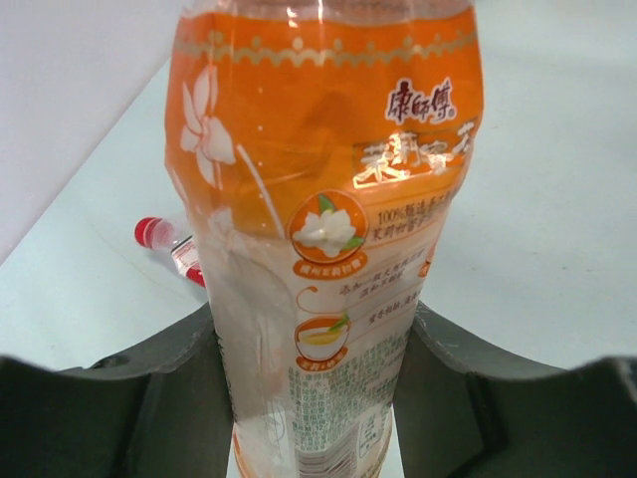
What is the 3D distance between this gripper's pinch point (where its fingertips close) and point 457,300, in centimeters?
16.9

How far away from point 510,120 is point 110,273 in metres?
0.439

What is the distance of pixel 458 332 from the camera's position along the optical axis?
0.094 metres

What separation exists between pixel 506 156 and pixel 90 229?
18.98 inches

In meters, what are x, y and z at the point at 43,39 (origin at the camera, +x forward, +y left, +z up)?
(0.471, 0.341, 0.248)

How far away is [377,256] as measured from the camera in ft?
0.233

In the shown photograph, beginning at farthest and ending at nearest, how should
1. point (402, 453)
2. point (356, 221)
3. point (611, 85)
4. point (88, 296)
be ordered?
1. point (88, 296)
2. point (611, 85)
3. point (402, 453)
4. point (356, 221)

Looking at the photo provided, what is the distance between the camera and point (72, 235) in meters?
0.503

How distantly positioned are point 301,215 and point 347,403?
0.057 meters

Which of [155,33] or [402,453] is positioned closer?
[402,453]

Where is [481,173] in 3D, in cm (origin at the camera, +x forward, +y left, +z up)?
(31.3, -12.9, 5.5)

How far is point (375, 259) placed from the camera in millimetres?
71

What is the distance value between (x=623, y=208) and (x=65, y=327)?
543mm

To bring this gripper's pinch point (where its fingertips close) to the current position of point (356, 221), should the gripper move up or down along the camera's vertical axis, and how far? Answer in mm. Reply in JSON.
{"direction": "up", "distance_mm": 21}

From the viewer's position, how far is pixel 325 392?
91 mm

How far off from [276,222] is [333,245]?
0.034 ft

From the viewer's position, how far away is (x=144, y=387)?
6.1 cm

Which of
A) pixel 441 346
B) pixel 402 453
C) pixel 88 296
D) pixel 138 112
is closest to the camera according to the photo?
pixel 441 346

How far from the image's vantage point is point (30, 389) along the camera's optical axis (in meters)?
0.041

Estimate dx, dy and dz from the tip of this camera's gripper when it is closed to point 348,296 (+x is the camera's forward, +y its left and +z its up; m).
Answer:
(-0.075, -0.007, 0.007)

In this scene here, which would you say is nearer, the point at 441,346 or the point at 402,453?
the point at 441,346

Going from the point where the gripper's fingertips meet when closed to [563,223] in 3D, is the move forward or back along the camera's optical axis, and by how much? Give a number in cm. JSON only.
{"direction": "forward", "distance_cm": 12.4}

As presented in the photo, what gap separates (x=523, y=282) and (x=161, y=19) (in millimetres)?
585

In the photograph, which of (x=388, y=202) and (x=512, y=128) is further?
(x=512, y=128)

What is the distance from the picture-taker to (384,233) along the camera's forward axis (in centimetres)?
6.8

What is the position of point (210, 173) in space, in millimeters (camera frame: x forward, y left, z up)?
(63, 18, 11)

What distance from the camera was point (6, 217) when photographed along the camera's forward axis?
0.525 metres
